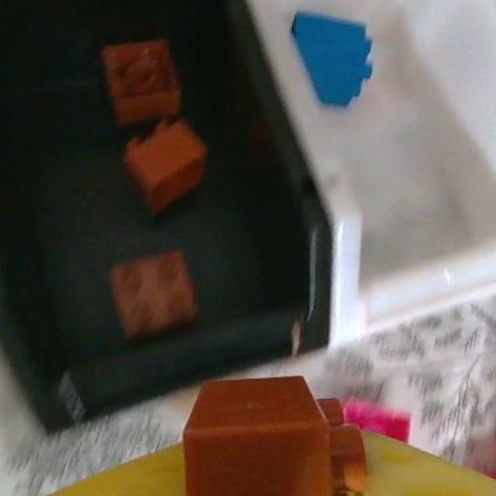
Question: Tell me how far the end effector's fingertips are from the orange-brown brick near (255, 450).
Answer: 26 millimetres in a straight line.

